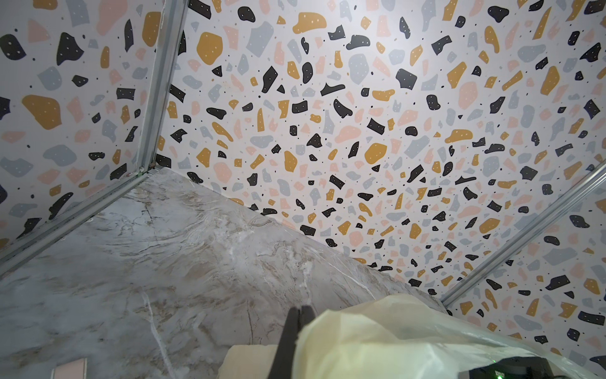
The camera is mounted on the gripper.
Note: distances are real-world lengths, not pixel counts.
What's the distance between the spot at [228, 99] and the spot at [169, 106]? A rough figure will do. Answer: About 16 cm
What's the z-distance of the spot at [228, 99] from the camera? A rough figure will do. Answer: About 55 cm
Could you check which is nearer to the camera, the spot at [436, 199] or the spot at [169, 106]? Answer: The spot at [169, 106]
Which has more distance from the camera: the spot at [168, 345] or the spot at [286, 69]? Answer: The spot at [286, 69]
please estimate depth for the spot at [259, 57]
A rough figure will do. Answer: About 51 cm
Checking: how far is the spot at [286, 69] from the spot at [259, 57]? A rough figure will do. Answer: About 7 cm
